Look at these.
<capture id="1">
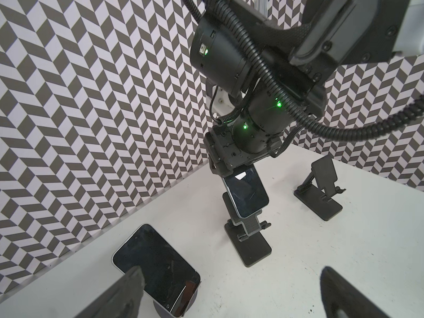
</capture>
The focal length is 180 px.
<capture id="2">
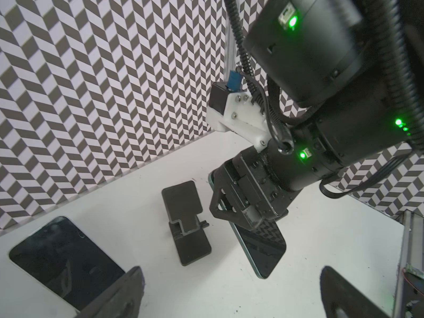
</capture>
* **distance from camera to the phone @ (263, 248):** 23.9 centimeters
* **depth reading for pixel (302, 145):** 13.6 centimeters
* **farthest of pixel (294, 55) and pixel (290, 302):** pixel (290, 302)
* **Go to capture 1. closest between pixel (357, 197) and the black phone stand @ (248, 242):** the black phone stand @ (248, 242)
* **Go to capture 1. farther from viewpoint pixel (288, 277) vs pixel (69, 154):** pixel (69, 154)
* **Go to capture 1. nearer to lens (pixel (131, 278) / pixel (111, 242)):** pixel (131, 278)
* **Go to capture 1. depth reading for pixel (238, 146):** 25.7 centimeters
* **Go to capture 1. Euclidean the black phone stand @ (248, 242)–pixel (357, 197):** 33.3 centimeters
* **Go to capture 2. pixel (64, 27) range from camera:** 38.4 centimeters
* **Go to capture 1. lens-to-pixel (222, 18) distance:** 17.2 centimeters
